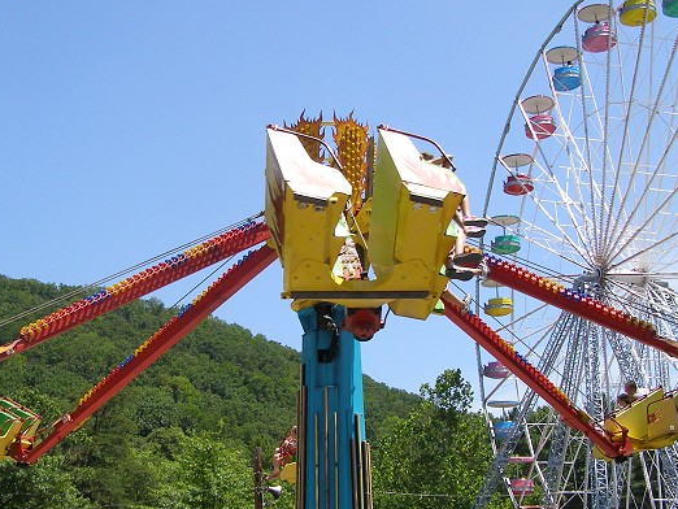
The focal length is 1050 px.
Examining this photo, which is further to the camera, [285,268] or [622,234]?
[622,234]

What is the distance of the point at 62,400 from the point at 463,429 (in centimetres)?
3269

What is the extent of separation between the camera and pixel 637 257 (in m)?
28.2

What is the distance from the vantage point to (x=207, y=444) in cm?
3953

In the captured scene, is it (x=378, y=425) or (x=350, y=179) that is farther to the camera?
(x=378, y=425)

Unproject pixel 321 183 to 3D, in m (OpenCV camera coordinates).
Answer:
(-0.20, -0.79, 11.72)

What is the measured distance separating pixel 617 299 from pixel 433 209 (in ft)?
56.7

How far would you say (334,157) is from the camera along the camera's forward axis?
14.7 metres

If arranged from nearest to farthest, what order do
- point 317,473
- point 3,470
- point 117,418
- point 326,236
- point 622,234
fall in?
1. point 326,236
2. point 317,473
3. point 622,234
4. point 3,470
5. point 117,418

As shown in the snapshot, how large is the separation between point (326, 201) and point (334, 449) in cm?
486

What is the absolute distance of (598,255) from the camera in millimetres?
28407

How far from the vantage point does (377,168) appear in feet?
39.6

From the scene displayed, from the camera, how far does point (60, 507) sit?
43624 mm

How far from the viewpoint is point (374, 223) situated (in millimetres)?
12007

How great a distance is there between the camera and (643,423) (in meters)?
17.7

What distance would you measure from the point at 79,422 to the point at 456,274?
27.0 ft

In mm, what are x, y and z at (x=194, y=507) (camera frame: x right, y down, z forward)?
(-5197, 9069, 37379)

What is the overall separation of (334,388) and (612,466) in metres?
18.9

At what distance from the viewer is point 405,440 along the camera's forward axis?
4592cm

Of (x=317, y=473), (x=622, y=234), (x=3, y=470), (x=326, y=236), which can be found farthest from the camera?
(x=3, y=470)

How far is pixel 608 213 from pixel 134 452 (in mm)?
44750

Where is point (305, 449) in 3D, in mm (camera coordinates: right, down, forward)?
(-481, 2841, 15201)

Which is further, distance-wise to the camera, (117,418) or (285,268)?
(117,418)
